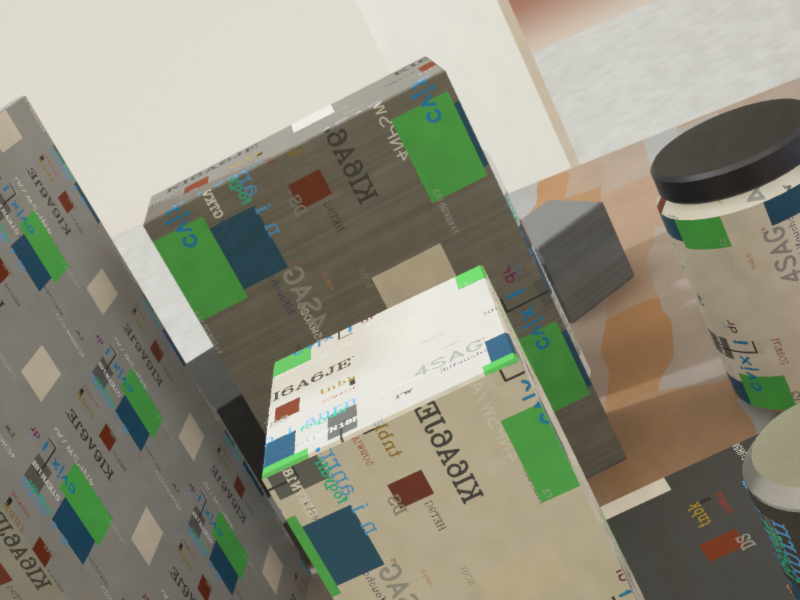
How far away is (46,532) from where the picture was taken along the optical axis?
0.448 meters

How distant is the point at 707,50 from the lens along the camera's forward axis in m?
3.904

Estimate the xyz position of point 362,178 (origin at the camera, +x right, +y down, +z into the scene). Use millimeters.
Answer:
(-17, -57, 561)

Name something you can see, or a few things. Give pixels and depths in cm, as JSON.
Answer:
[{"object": "cube", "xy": [578, 253], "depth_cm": 79.5}]

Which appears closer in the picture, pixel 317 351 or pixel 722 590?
pixel 317 351

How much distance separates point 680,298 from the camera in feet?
2.494

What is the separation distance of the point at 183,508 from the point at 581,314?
1.116 ft

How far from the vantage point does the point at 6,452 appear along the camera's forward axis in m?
0.444

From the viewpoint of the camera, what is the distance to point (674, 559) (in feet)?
1.700

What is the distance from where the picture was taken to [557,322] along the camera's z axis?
596 mm

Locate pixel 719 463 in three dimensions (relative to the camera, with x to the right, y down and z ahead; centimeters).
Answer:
(15.0, 7.7, 56.5)

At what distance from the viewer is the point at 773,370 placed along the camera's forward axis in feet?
1.902

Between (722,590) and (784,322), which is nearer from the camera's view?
(722,590)

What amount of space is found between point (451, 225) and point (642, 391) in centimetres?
17.7

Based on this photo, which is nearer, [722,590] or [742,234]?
[722,590]

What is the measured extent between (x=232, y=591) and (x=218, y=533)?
0.029 metres

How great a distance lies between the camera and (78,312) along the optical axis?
1.760 ft

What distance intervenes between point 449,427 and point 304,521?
0.043 meters
